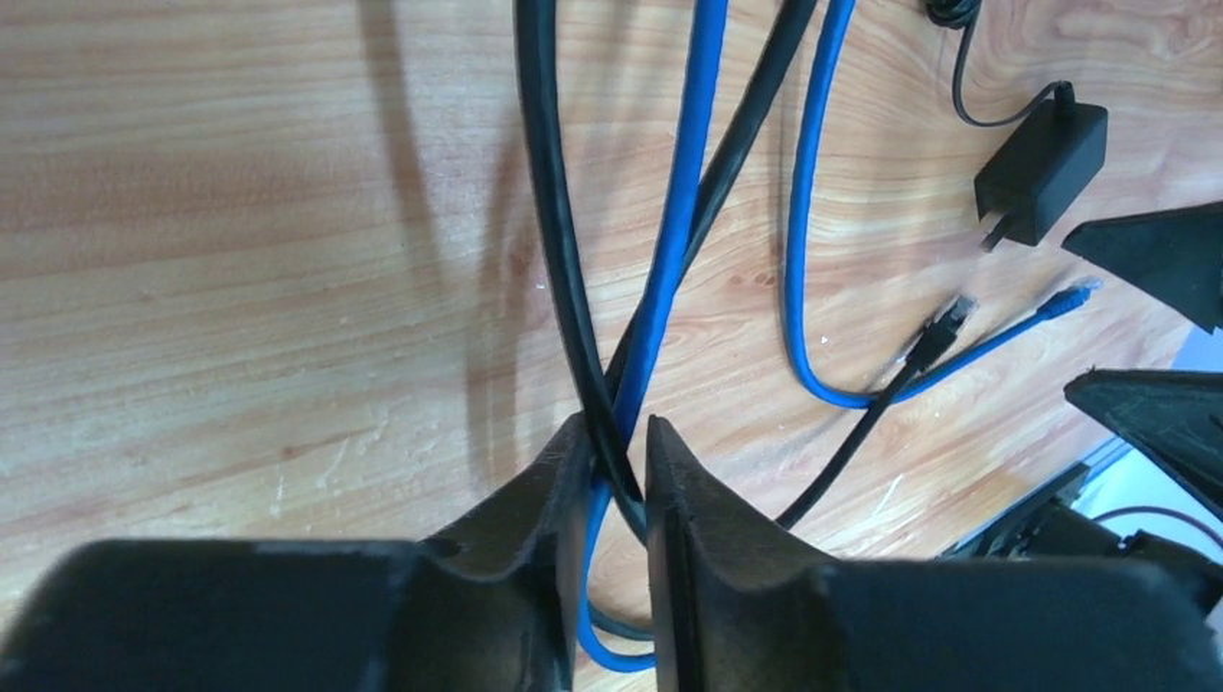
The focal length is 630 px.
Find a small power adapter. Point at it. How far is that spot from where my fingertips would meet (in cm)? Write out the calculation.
Where the fingertips would meet: at (616, 424), depth ≈ 14.9 cm
Small power adapter: at (1030, 183), depth ≈ 24.7 cm
Forward = object depth - fingertip depth = 24.7 - 14.9 = 9.8 cm
Right of the fingertips ≈ 16.4 cm
Down from the fingertips ≈ -8.5 cm
Total distance = √(forward² + right² + down²) = √(9.8² + 16.4² + (-8.5)²) = 20.9 cm
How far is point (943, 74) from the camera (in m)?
0.217
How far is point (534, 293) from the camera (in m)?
0.160
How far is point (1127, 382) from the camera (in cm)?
19.3
